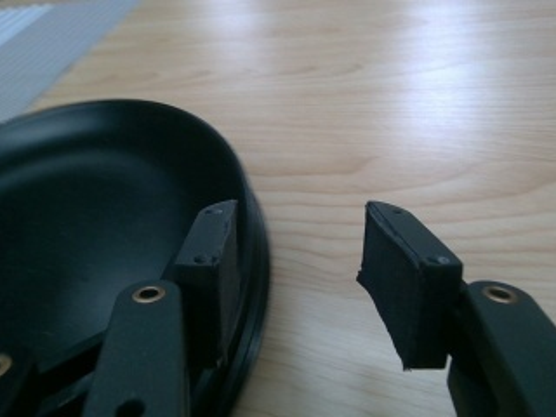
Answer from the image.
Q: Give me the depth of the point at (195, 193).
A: Approximately 0.193 meters.
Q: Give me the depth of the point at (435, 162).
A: Approximately 0.197 meters.
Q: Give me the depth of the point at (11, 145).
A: Approximately 0.221 meters.
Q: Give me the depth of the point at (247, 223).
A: Approximately 0.137 meters.
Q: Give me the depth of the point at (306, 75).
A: Approximately 0.272 meters.
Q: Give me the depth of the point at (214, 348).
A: Approximately 0.076 meters.
